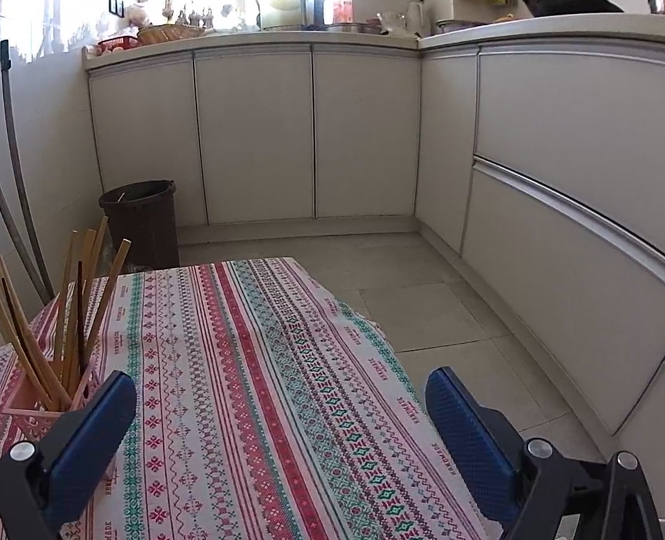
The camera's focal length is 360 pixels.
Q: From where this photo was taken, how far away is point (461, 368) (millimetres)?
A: Roughly 789 millimetres.
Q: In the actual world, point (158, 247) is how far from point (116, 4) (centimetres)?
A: Around 117.2 centimetres.
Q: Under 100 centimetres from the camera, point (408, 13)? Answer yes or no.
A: No.
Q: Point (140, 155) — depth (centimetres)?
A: About 111.2 centimetres from the camera.
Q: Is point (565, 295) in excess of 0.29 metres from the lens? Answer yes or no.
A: Yes.
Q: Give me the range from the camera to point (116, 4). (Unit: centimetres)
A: I'd say 105.1 centimetres.
